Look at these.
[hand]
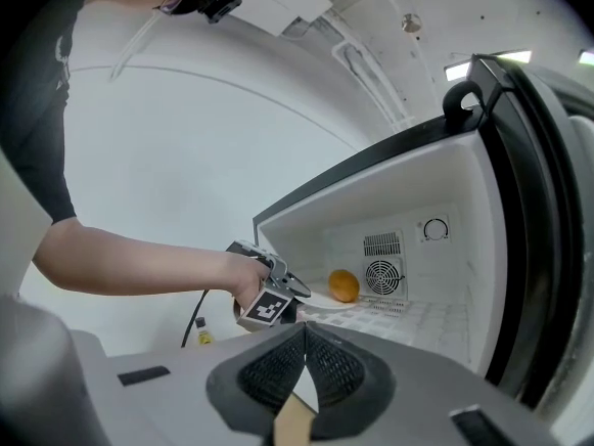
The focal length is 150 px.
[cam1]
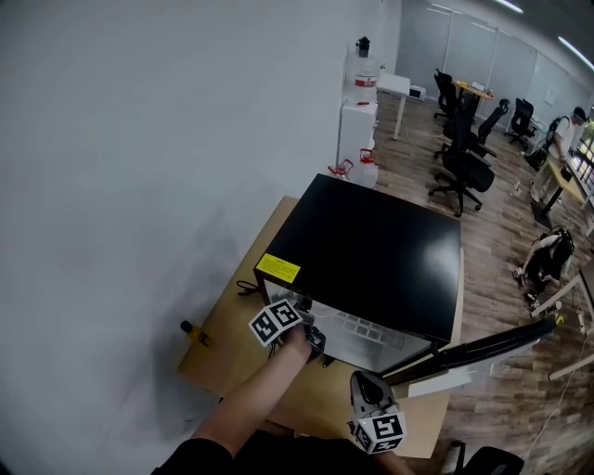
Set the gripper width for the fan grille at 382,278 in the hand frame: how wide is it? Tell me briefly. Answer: Somewhere near 7.9 centimetres.
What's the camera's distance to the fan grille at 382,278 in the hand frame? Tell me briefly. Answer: Approximately 31.6 centimetres.
